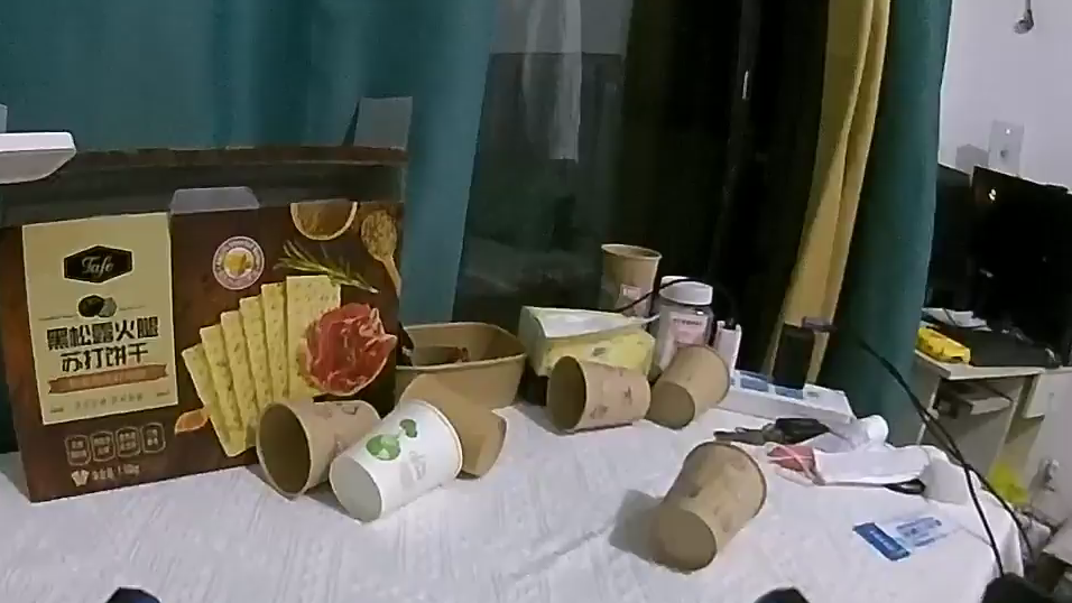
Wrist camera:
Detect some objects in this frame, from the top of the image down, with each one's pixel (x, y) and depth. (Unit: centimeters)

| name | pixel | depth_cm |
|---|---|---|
| brown paper cup | [629, 271] | 80.4 |
| brown paper bowl | [483, 363] | 67.8 |
| brown paper cup | [696, 379] | 68.2 |
| brown paper cup | [582, 396] | 65.8 |
| brown paper cup | [481, 430] | 56.0 |
| brown paper cup | [297, 442] | 53.0 |
| white paper cup | [415, 451] | 50.9 |
| brown paper cup | [719, 488] | 46.4 |
| blue white card | [895, 539] | 50.5 |

